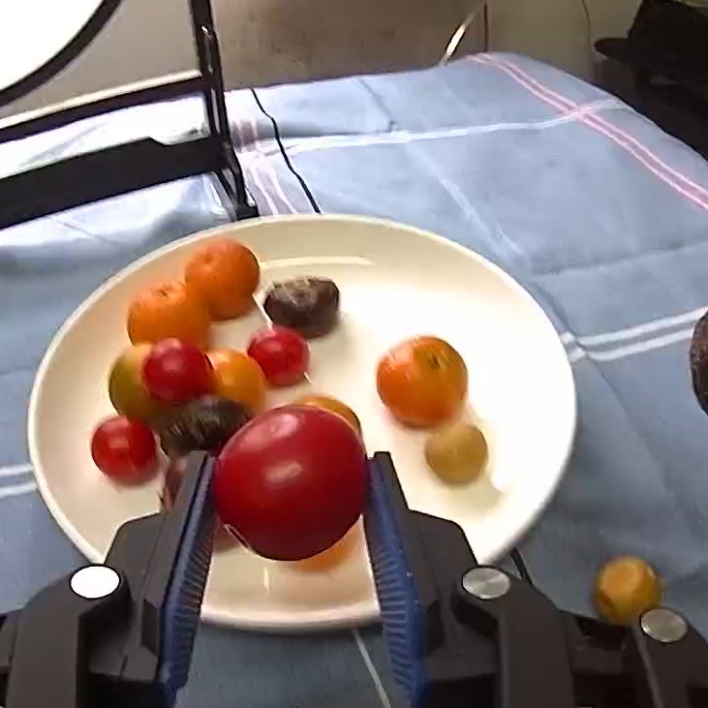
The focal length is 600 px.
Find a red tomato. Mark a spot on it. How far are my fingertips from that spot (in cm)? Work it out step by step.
Where the fingertips would meet: at (286, 479), depth ≈ 13.1 cm
Red tomato: at (292, 482), depth ≈ 10.3 cm
Ahead = object depth - fingertip depth = 10.3 - 13.1 = -2.8 cm
Right of the fingertips ≈ 0.1 cm
Down from the fingertips ≈ -0.7 cm
Total distance = √(ahead² + right² + down²) = √((-2.8)² + 0.1² + (-0.7)²) = 2.9 cm
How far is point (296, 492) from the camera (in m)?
0.10
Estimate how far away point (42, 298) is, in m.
0.39
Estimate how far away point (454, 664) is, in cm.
6.7
